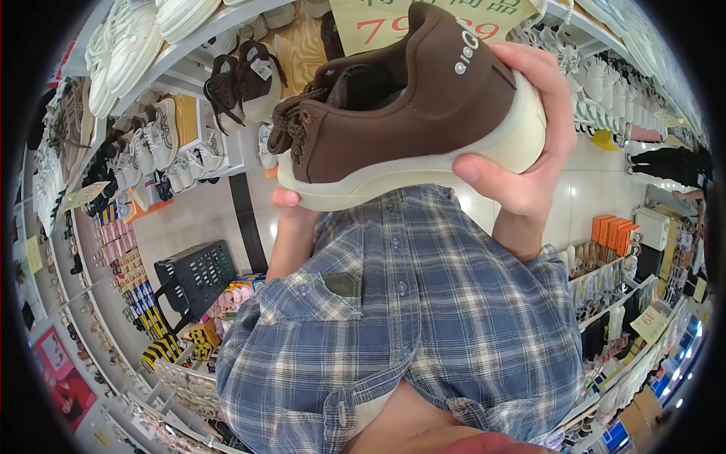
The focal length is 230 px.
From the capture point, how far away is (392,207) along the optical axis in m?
0.338

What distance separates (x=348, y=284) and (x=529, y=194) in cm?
17.9

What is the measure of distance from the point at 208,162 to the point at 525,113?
110.2 cm

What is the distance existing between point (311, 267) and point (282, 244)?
94 millimetres

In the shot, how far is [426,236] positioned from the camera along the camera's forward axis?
0.303m

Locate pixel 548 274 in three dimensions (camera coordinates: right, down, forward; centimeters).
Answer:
(23.6, 5.1, 23.3)

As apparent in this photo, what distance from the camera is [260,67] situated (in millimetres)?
411

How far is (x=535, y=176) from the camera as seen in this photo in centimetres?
12.0

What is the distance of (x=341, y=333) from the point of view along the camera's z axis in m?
0.198

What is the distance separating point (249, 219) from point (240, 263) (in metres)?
0.388

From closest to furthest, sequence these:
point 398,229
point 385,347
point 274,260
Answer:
point 385,347 < point 398,229 < point 274,260

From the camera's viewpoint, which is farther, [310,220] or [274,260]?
[274,260]

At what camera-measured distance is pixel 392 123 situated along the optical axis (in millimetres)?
104

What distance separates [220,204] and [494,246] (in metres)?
1.796

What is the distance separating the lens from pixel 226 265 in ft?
4.744

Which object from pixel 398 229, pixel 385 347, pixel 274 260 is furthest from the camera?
pixel 274 260

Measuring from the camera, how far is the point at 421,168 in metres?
0.138

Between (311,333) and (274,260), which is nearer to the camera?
(311,333)

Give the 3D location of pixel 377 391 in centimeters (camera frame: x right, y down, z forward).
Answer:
(0.7, 11.2, 13.9)

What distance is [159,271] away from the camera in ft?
3.658

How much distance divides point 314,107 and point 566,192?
81.30 inches

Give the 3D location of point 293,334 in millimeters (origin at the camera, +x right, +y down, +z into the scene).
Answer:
(-73, 96, 203)
